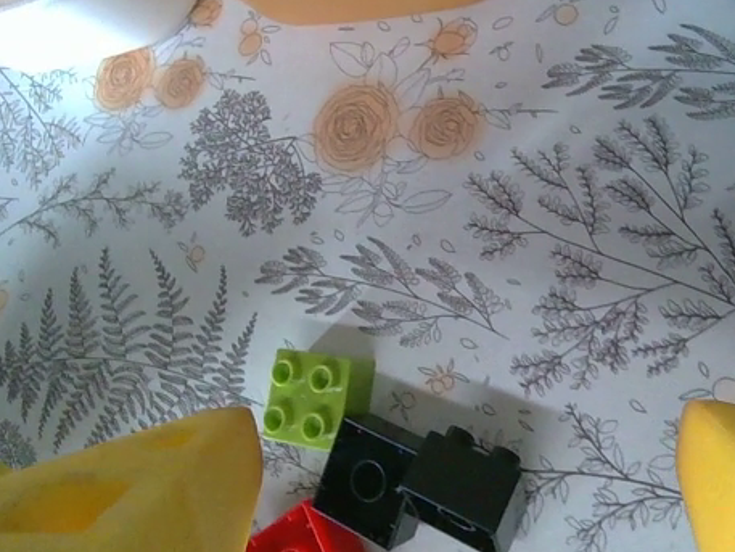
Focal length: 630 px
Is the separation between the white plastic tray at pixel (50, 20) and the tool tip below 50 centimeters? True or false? True
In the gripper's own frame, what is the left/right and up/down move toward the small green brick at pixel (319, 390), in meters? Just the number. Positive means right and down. (-0.049, 0.079)
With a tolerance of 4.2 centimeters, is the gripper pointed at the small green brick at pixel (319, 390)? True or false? False
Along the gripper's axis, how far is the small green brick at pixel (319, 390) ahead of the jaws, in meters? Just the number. 0.098
